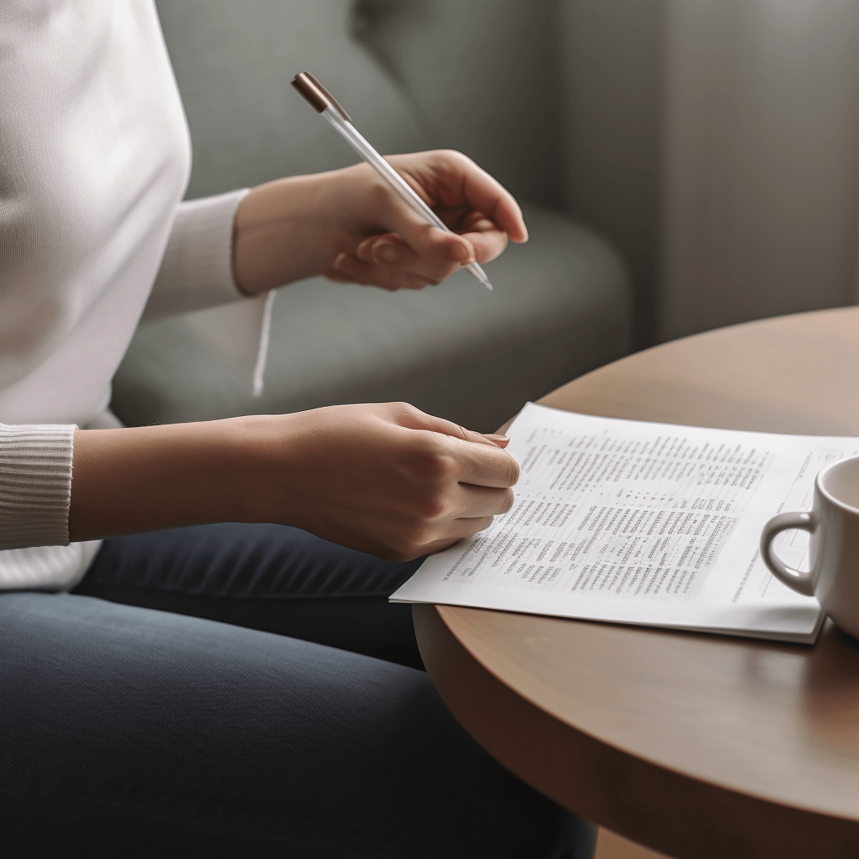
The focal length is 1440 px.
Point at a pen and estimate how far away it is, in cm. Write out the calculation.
Position in the image: (371, 155)
Edges: (297, 75), (491, 288)
Span in the image = √((491 − 297)² + (288 − 75)²) = 288 px
Actual span ≈ 14.0 cm
Depth = focal length × actual span ÷ span in the image = 1440 × 14.0 ÷ 288 = 70.0 cm
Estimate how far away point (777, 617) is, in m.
0.55
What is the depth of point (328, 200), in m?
0.79
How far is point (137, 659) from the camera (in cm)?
63.0
